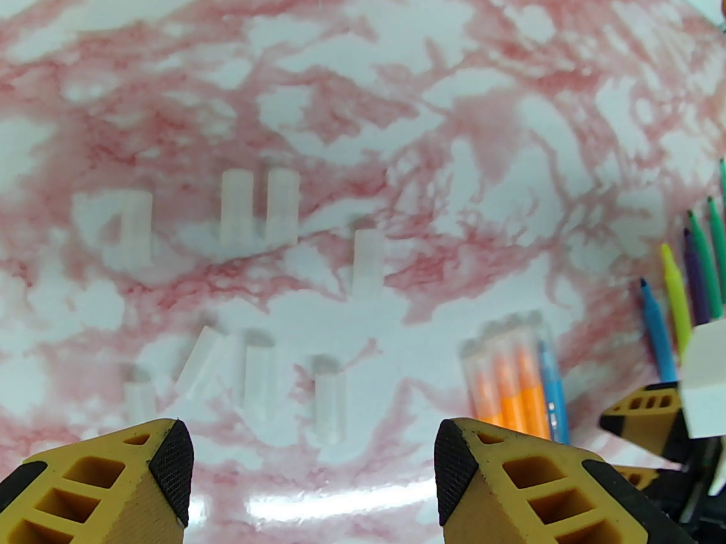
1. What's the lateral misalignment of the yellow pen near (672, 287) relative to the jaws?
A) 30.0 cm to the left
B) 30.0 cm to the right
B
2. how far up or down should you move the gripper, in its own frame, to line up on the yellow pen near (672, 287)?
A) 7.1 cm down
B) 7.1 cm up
A
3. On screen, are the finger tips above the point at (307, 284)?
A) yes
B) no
B
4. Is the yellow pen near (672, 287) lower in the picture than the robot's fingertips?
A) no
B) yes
A
